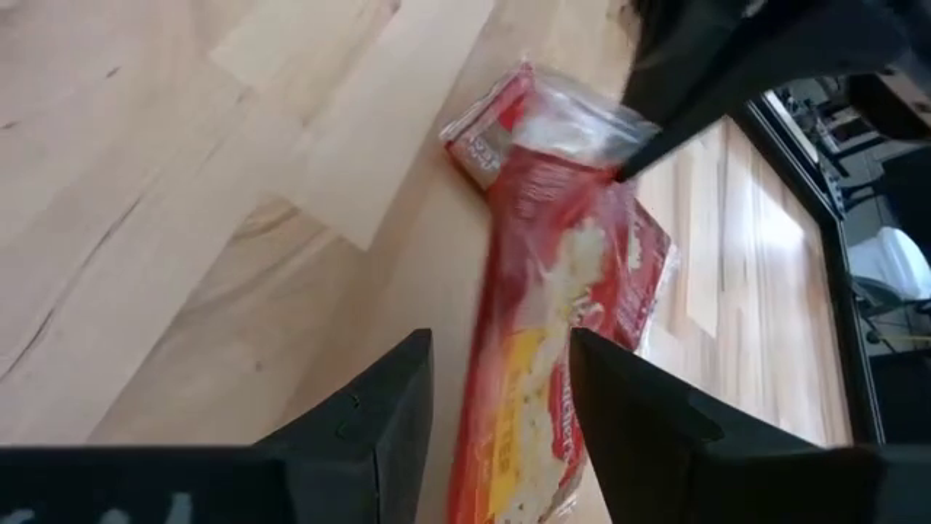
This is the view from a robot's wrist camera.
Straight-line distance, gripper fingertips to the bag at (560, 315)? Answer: Approx. 52 mm.
